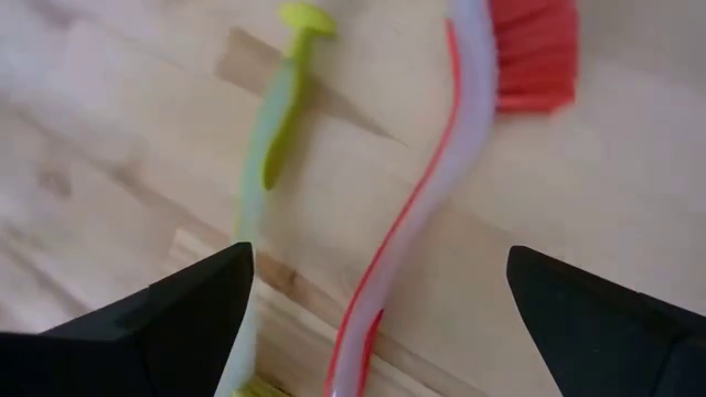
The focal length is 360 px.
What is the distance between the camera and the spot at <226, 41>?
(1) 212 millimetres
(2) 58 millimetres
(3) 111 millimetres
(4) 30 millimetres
1
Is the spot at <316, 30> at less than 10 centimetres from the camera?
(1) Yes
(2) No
2
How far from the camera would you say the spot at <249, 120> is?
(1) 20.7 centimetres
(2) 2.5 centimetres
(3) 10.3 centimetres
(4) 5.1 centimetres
1
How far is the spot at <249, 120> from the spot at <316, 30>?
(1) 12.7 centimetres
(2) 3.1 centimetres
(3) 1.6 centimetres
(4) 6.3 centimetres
4
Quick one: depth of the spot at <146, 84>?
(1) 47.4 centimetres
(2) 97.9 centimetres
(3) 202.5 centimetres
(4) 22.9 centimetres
4
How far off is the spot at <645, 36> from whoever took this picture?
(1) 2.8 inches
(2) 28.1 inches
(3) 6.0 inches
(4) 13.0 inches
3
